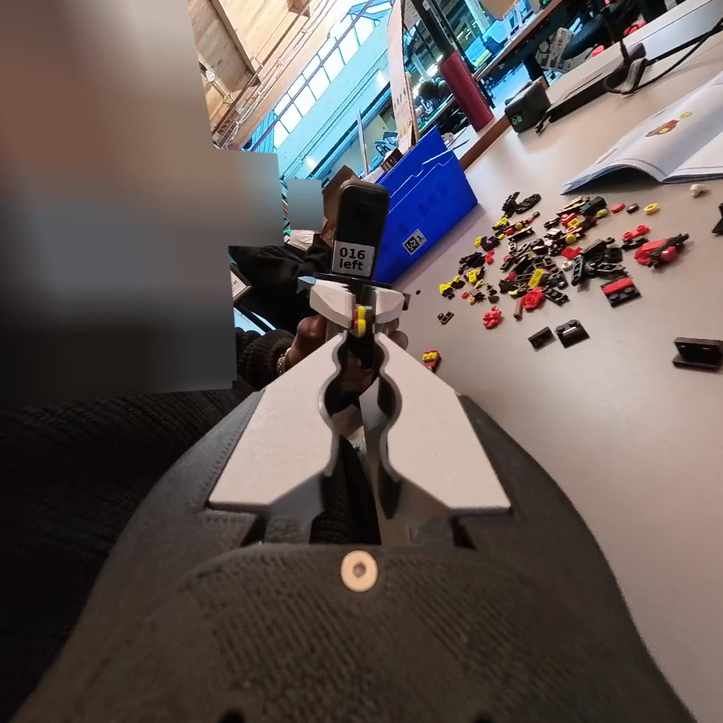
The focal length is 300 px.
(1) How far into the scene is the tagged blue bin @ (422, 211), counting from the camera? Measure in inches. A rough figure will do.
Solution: The camera is 22 in from the tagged blue bin @ (422, 211).
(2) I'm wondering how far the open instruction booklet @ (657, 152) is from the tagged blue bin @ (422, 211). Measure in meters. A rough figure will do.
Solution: Roughly 0.35 m.
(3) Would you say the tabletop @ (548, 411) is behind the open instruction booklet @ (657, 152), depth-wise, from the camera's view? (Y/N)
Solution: N
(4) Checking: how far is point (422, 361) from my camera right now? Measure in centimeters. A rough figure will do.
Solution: Looks like 34 cm.
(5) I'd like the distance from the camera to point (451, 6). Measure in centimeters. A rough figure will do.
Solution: Approximately 429 cm.
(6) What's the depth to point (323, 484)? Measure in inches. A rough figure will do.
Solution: Point (323, 484) sits about 3 in away.
